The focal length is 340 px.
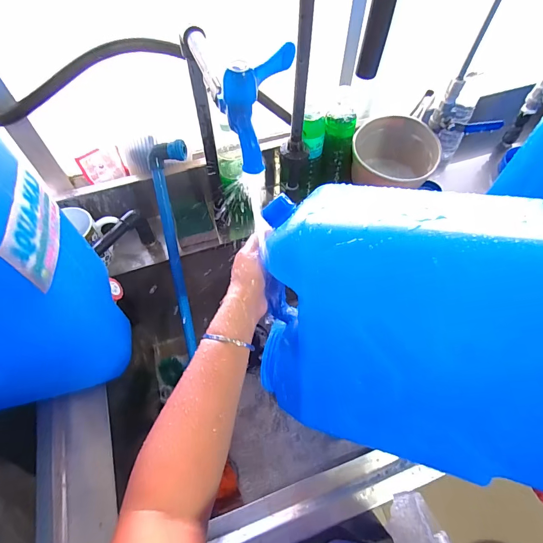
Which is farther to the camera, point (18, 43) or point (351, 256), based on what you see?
point (18, 43)

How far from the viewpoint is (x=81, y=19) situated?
0.588 meters

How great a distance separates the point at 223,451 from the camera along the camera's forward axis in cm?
33.9

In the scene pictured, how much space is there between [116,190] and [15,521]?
556mm

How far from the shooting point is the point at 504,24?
0.702 m

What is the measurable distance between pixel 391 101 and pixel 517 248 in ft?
2.053

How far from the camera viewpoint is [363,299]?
31.8 centimetres

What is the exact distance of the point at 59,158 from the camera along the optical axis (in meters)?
0.686

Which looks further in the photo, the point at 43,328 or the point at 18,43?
the point at 18,43

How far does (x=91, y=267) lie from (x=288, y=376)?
0.290 m

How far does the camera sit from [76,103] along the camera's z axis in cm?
62.8

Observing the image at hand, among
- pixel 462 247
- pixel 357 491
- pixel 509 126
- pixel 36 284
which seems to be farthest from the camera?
pixel 509 126

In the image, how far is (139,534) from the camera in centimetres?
26.6

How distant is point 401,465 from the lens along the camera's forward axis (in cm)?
47.1

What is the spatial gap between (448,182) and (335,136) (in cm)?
45.4

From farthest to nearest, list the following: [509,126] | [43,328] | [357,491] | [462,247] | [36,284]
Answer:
[509,126] → [357,491] → [43,328] → [36,284] → [462,247]

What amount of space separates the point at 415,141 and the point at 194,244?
0.504 m

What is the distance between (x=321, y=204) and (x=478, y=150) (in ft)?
2.370

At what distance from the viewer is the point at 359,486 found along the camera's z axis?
45.8 cm

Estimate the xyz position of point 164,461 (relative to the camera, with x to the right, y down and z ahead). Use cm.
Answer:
(-9.6, 17.0, 30.3)

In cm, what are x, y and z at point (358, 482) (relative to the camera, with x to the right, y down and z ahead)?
(11.8, 28.7, 46.1)

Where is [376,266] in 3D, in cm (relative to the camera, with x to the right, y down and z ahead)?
(9.4, -0.4, 30.5)
